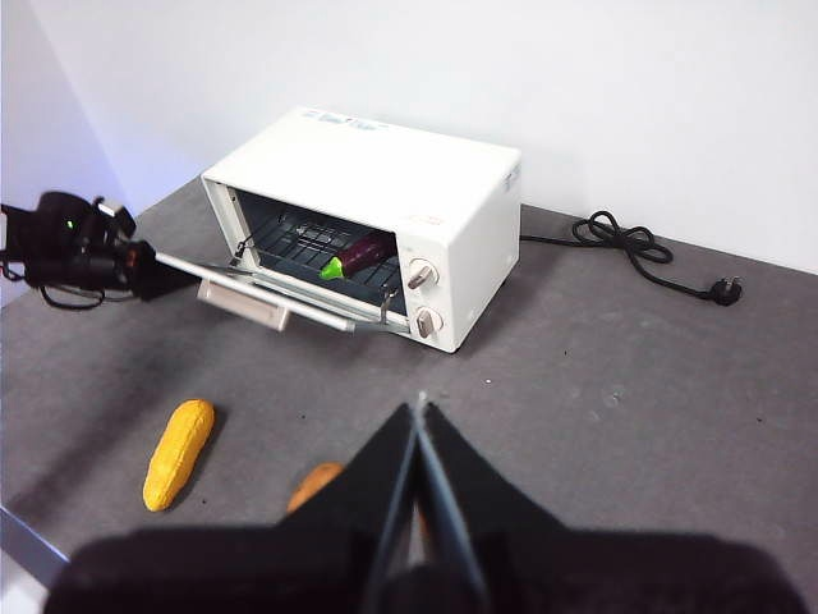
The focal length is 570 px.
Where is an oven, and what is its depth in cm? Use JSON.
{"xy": [435, 168], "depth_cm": 69.8}
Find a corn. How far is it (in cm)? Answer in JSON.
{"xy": [177, 450], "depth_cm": 63.6}
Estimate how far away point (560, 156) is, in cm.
87.5
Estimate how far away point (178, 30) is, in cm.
107.6
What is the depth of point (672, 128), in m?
0.764
